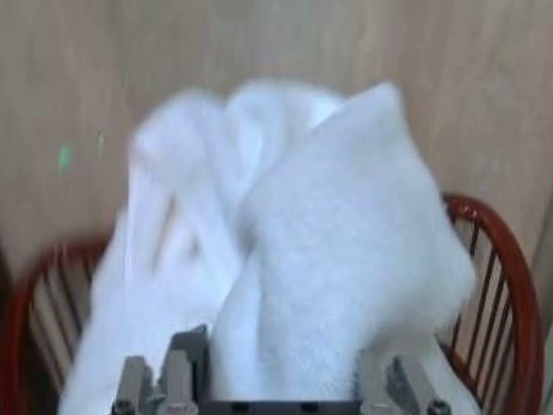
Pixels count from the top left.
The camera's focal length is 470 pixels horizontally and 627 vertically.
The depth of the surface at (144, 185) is 36 centimeters.
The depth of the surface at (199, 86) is 38 centimeters.
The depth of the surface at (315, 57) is 38 centimeters.
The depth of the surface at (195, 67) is 38 centimeters.
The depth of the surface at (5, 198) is 42 centimeters.
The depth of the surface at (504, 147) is 43 centimeters.
